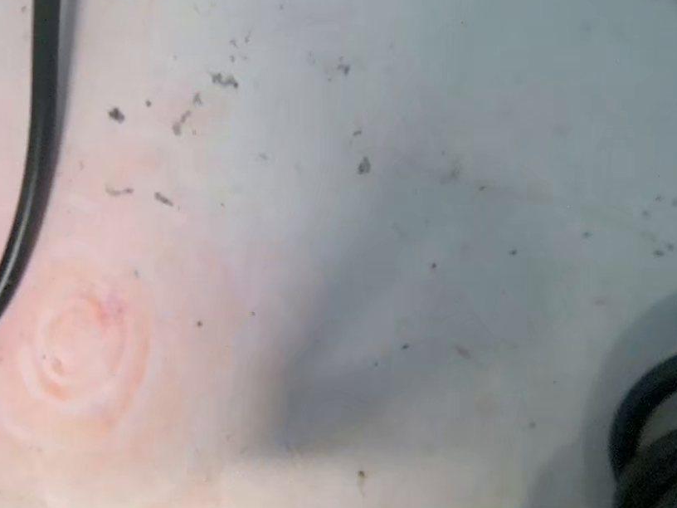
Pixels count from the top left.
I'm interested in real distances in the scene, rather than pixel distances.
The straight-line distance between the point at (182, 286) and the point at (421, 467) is 60 millimeters.
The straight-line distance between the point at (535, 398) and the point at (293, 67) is 73 millimeters.
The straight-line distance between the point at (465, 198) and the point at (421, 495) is 53 millimeters.
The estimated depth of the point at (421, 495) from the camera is 107 millimeters.
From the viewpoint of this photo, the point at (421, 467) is 106 millimeters away.
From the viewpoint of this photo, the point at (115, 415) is 126 millimeters away.
